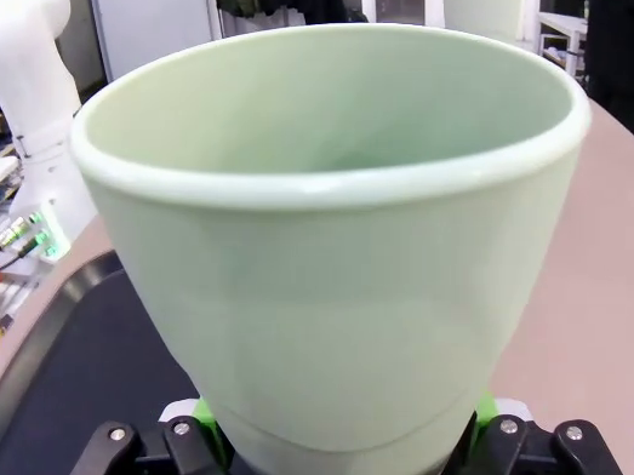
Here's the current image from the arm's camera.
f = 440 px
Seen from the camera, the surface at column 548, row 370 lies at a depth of 21 cm.
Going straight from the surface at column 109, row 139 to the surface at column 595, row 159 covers 47 cm.
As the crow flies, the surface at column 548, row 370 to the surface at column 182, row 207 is 22 cm.
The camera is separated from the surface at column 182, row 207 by 5 cm.
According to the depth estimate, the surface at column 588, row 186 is 35 cm from the camera.
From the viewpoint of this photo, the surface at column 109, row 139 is 7 cm away.
